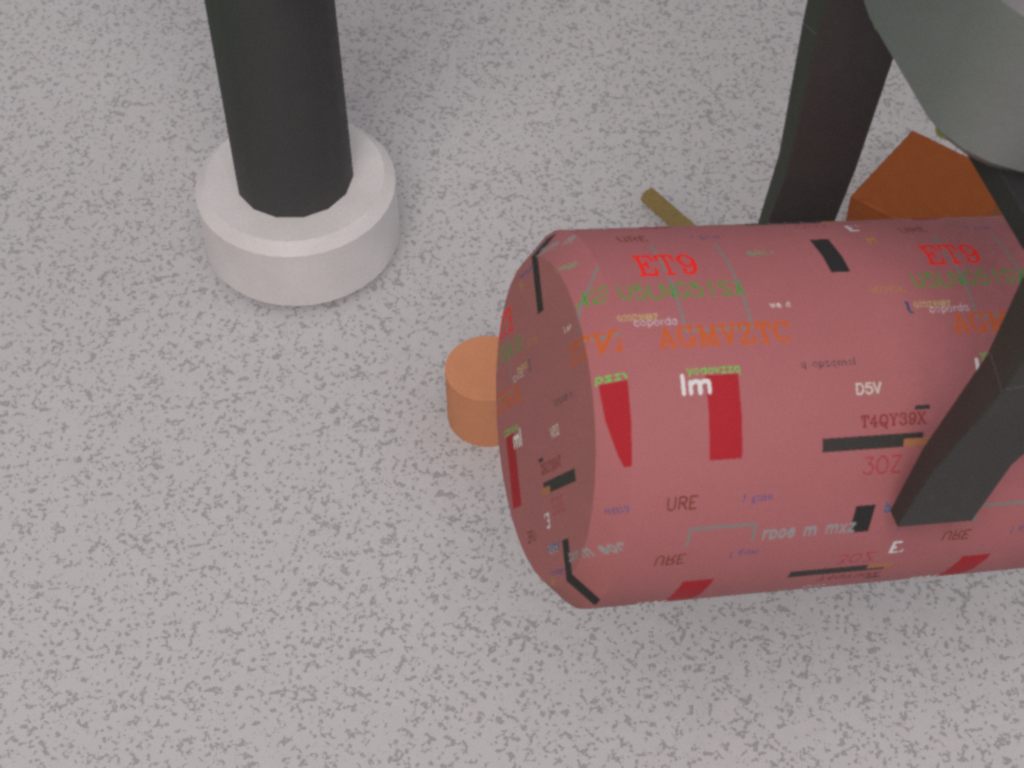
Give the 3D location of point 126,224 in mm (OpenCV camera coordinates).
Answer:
(-152, -63, 708)

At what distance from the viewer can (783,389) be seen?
38.9cm

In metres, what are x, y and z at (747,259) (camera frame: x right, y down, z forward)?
(0.053, -0.028, 0.404)

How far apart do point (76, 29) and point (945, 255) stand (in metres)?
0.483

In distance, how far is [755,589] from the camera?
1.373ft

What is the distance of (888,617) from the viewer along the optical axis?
59.3 cm

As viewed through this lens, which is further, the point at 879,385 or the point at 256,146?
the point at 256,146

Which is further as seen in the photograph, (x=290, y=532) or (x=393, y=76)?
(x=393, y=76)

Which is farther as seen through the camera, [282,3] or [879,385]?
[282,3]

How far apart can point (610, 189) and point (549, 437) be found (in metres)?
0.319

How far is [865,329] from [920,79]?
66 millimetres

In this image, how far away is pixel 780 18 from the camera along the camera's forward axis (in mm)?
783

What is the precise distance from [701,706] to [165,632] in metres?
0.177

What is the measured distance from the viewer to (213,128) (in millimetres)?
742

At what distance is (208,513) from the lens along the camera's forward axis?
62.2cm

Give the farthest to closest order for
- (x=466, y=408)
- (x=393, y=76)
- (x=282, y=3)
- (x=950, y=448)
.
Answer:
(x=393, y=76) > (x=466, y=408) > (x=282, y=3) > (x=950, y=448)

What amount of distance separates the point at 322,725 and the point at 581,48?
33.5 centimetres

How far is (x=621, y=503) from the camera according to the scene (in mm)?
383

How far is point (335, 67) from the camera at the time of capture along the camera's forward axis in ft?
2.051

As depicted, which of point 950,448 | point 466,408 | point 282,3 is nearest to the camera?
point 950,448

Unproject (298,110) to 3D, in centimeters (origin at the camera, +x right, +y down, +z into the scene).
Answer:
(-7.4, -9.5, 62.2)

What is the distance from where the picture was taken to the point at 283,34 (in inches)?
23.43

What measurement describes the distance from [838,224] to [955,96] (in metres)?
0.089
